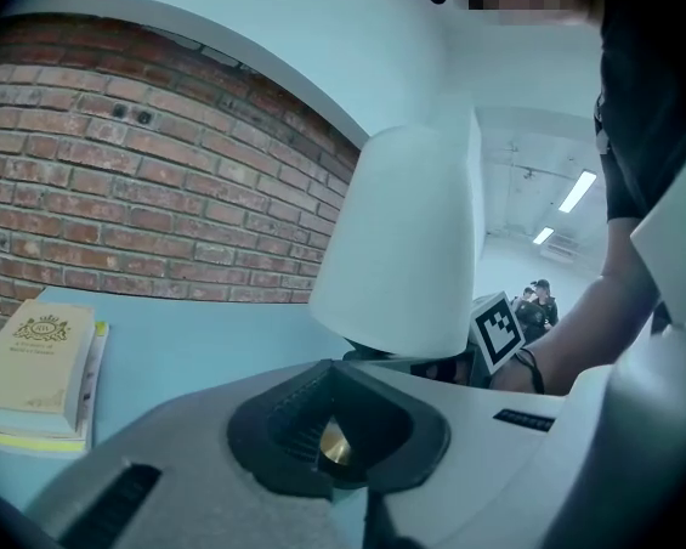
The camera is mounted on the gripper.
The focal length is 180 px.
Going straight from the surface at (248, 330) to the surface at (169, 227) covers 34.2 cm.
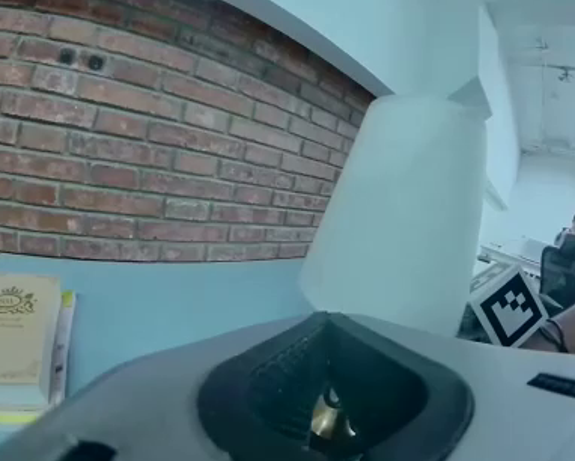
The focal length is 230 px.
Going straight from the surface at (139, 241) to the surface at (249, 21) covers 64.3 cm.
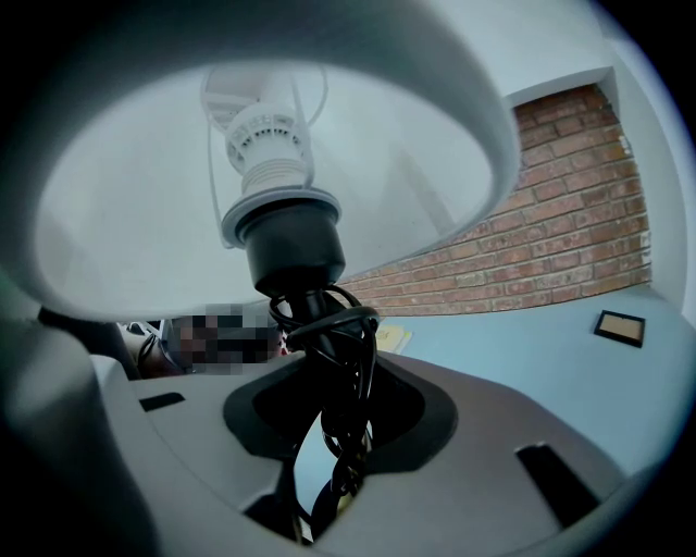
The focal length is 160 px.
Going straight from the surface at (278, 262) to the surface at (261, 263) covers 1.1 cm.
